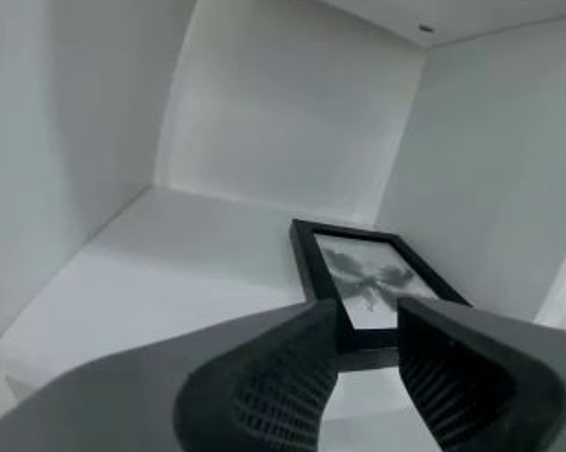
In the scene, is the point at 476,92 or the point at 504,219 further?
the point at 476,92

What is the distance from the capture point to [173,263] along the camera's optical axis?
0.635 feet

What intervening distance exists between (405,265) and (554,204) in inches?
5.13

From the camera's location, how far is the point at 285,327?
0.301 feet

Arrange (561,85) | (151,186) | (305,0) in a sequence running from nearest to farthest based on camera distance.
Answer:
(561,85), (305,0), (151,186)

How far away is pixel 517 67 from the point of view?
0.409 ft

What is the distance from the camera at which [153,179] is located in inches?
11.17

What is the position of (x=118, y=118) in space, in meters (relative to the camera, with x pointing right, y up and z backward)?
(-0.109, 0.063, -0.169)

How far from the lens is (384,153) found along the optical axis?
0.980ft

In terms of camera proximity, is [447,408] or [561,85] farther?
[561,85]

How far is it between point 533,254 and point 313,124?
0.778ft

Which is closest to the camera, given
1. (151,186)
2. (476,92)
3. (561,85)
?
(561,85)

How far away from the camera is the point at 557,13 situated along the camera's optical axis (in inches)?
3.11

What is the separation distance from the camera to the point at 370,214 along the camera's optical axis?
13.13 inches

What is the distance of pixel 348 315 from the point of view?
158 millimetres

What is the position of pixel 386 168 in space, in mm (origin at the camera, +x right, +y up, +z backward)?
(121, 67, -307)

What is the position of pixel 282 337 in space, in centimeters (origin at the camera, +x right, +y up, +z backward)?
(-0.1, -3.3, -8.5)

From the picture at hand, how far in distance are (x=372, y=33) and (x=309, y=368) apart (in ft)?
0.98

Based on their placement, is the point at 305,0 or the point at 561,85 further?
the point at 305,0

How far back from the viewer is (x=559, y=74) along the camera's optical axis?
94mm

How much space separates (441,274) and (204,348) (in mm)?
195

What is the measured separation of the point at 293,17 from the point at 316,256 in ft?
0.75

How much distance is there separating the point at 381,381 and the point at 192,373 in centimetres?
10.0
